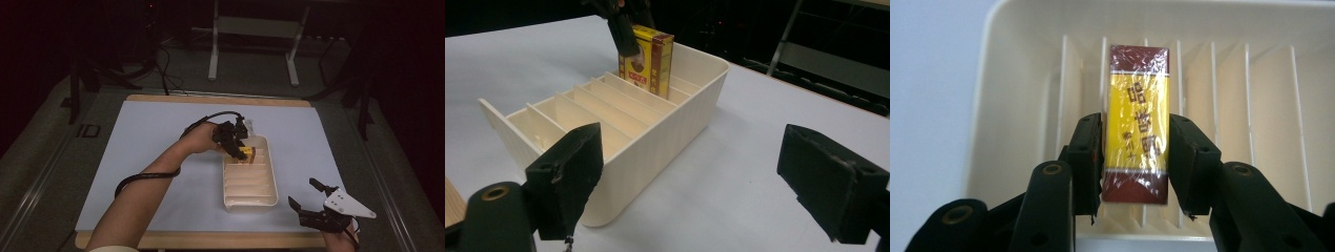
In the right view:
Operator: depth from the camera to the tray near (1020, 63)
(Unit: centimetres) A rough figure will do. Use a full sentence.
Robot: The estimated depth of the tray near (1020, 63) from the camera is 16 centimeters.
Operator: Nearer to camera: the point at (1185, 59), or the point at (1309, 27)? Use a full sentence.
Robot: Comparing the point at (1185, 59) and the point at (1309, 27), the smaller distance from the camera belongs to the point at (1309, 27).
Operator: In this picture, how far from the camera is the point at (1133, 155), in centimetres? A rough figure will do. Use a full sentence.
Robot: The point at (1133, 155) appears at a camera distance of 9 centimeters.
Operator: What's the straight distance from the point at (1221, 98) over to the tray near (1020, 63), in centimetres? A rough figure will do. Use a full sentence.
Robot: The direct distance between the point at (1221, 98) and the tray near (1020, 63) works out to 17 centimeters.
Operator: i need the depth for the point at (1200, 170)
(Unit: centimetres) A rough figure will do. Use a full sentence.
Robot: The point at (1200, 170) sits 7 centimeters from the camera.
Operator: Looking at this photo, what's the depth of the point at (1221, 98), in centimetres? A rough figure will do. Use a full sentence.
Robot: Measured from the camera, the point at (1221, 98) is 20 centimeters away.
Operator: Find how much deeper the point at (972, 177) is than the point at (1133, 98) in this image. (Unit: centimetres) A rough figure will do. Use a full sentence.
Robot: Along the viewing axis, the point at (972, 177) lies beyond the point at (1133, 98) by 2 centimeters.
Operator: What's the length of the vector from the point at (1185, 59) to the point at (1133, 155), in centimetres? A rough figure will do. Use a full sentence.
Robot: The distance of the point at (1185, 59) from the point at (1133, 155) is about 13 centimeters.
